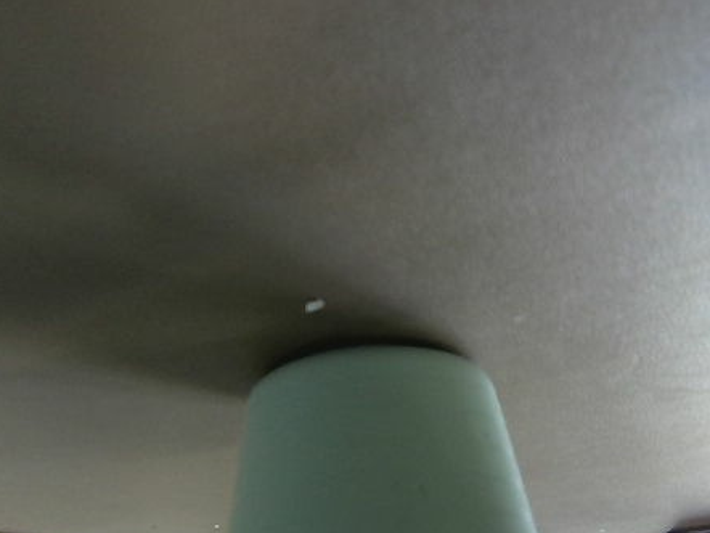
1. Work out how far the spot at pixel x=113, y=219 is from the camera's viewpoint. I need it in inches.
4.2 inches
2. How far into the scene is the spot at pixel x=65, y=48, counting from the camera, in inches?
3.1 inches
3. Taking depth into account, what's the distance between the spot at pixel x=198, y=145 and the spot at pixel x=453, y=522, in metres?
0.081 metres
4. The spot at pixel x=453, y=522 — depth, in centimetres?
13.1 centimetres
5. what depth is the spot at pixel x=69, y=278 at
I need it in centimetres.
12.2 centimetres
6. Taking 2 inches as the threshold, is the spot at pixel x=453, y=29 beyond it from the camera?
yes
